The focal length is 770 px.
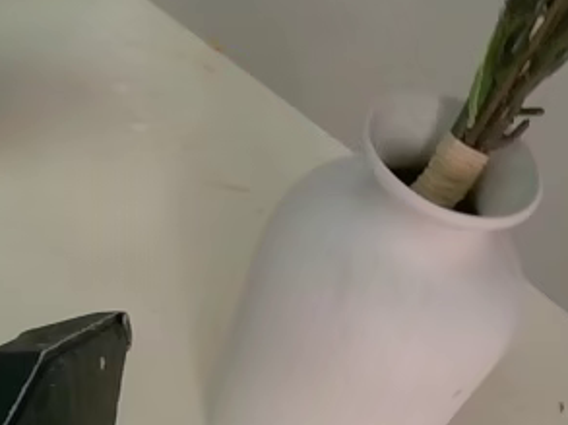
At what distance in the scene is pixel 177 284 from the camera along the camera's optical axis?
313 millimetres

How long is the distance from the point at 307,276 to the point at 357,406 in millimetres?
40

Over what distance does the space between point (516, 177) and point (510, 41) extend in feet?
0.115

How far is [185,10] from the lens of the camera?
0.457 meters

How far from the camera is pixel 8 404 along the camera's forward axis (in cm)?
6.8

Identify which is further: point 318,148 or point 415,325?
point 318,148

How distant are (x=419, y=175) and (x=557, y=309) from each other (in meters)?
0.187

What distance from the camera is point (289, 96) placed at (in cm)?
42.5

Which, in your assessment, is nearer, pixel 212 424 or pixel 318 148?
pixel 212 424

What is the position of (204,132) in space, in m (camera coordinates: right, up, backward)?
(-0.039, 0.039, -0.385)

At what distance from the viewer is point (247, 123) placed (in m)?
0.399

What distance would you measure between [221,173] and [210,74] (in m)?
0.077

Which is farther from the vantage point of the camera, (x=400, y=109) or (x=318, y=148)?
(x=318, y=148)

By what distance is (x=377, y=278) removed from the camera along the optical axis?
187mm

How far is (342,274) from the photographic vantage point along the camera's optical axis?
0.629 ft

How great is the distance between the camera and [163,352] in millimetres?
288

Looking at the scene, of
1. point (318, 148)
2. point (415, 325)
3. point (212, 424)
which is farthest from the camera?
point (318, 148)

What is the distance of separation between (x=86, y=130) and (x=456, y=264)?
23.1 centimetres

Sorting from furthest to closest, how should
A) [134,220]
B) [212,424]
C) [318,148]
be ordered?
[318,148]
[134,220]
[212,424]

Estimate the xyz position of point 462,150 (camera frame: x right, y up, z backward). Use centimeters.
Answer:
(4.5, 1.6, -19.4)

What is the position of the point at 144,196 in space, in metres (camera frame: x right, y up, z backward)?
(-0.062, 0.007, -0.342)

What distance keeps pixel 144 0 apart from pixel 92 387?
39.5 cm

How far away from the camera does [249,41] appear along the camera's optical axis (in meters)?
0.451
